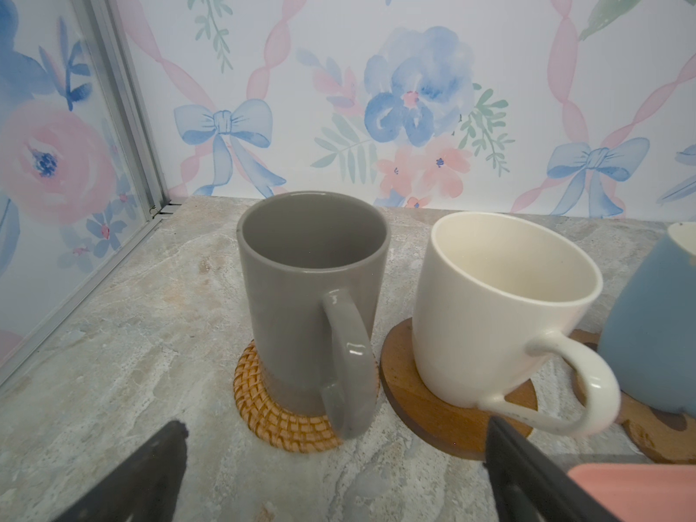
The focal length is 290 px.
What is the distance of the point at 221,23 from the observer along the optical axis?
35.6 cm

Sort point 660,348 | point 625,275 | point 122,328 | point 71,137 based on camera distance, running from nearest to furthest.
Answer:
point 660,348
point 122,328
point 71,137
point 625,275

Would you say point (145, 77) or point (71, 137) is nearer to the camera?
point (71, 137)

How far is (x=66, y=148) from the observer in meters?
0.310

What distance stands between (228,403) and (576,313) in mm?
200

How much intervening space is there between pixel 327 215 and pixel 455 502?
6.60 inches

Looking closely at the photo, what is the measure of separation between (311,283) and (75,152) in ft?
1.260

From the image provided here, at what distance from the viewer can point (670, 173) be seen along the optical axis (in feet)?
1.573

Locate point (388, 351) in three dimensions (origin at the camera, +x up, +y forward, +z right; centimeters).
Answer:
(-6.6, 22.7, 3.1)

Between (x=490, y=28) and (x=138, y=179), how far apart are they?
507 mm

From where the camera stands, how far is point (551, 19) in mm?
374

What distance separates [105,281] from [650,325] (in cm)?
44.0

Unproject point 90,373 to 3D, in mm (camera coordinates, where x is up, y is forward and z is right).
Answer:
(-76, 199, -185)

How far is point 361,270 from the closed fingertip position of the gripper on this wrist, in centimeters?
5.7

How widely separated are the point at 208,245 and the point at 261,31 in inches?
10.18

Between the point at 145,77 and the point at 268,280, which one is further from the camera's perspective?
the point at 145,77

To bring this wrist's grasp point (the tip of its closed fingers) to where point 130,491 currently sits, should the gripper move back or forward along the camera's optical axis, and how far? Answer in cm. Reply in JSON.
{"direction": "back", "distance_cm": 2.9}

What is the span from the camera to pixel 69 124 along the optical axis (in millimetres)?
313

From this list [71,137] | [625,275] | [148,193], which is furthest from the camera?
[148,193]

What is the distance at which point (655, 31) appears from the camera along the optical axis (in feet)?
1.269

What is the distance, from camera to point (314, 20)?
0.361m

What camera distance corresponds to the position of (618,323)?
224 mm

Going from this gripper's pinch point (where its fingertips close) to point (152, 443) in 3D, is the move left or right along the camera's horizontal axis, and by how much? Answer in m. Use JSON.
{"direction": "left", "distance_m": 0.049}

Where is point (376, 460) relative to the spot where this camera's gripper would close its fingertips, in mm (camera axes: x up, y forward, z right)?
(-60, 81, 22)

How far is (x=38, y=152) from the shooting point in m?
0.279

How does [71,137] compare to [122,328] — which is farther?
[71,137]

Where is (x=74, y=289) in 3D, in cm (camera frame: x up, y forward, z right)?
(-3.1, 32.1, -31.7)
